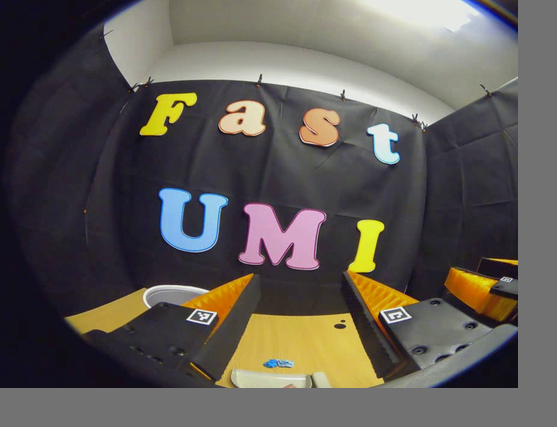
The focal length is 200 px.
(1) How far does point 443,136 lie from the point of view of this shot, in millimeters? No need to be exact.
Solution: 658
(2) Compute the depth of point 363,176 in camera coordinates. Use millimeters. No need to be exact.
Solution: 770
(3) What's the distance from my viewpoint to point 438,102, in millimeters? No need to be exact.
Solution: 1173
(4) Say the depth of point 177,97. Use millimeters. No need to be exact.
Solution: 885
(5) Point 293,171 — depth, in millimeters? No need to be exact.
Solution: 766
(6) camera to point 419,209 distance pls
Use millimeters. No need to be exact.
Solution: 729
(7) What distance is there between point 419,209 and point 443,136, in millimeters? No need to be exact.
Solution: 524
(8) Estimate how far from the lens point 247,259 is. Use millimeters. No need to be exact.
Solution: 698
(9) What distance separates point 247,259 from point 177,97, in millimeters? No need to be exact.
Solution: 992
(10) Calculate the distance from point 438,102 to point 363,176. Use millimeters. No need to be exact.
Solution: 1836
